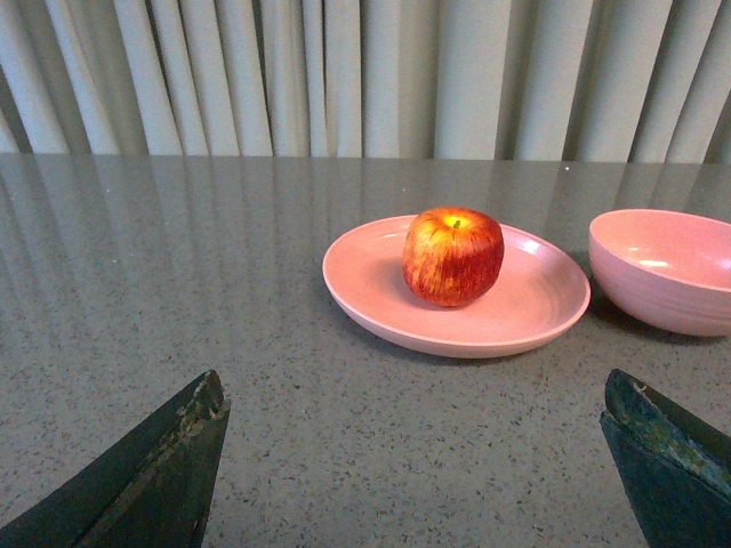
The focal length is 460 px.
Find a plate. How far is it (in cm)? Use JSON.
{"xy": [367, 281], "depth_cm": 35.7}
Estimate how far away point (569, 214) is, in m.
0.527
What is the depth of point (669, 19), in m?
0.623
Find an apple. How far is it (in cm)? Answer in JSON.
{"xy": [454, 257], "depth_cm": 29.5}
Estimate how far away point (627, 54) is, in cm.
63.5
